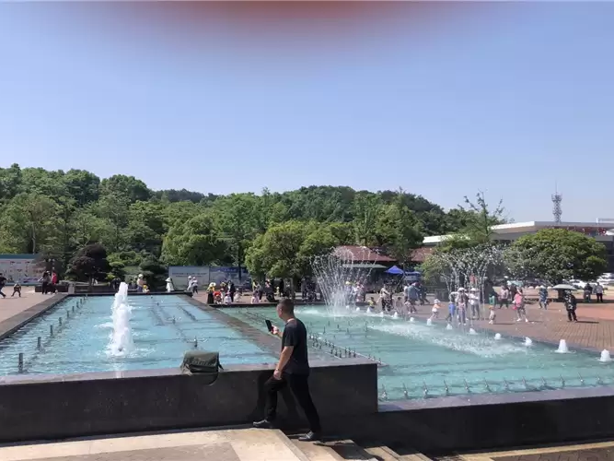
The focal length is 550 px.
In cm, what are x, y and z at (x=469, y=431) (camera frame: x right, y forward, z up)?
(180, 616, -222)

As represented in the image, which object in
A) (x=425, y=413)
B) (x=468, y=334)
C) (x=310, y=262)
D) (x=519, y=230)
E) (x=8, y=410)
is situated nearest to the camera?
(x=8, y=410)

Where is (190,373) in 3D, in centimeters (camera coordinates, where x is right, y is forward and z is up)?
(-114, 533, -139)

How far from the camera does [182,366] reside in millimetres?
5461

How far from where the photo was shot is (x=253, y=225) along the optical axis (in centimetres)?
5508

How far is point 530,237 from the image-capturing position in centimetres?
3657

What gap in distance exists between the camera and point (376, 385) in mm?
5921

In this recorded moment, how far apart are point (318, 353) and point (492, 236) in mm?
34882

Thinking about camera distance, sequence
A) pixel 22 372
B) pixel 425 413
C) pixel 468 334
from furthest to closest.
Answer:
pixel 468 334, pixel 22 372, pixel 425 413

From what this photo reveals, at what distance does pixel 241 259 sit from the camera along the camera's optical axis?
54.4 meters

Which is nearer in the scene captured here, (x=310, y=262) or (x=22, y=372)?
(x=22, y=372)

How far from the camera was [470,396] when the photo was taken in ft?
21.4

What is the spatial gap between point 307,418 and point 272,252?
2892 centimetres

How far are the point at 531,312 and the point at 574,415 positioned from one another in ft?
64.4

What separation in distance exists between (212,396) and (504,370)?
22.7ft

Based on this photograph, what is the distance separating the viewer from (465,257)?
3591 centimetres

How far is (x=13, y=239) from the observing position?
5207cm

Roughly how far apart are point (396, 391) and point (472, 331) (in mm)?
8686

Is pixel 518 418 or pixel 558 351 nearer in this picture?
pixel 518 418

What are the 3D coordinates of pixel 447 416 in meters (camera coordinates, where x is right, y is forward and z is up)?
(1.54, 6.08, -2.03)

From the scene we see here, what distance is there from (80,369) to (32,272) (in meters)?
38.1

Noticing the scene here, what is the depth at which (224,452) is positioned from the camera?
4594mm
